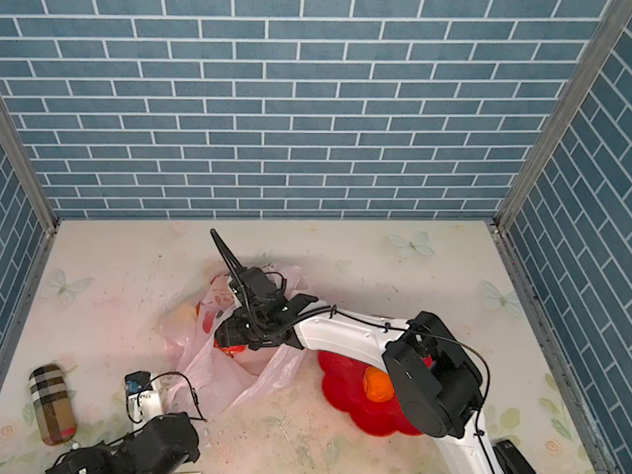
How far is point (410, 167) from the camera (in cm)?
114.4
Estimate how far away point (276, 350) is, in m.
0.826
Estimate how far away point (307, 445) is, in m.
0.874
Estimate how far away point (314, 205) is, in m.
1.243
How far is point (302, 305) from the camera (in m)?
0.742
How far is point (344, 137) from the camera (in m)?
1.078
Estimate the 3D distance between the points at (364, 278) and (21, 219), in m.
0.825
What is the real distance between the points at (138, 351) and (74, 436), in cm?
20.0
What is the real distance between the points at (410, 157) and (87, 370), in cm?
85.8
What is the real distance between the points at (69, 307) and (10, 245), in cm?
19.5
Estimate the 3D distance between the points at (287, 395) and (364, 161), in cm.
57.4
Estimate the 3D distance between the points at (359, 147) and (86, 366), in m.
0.767
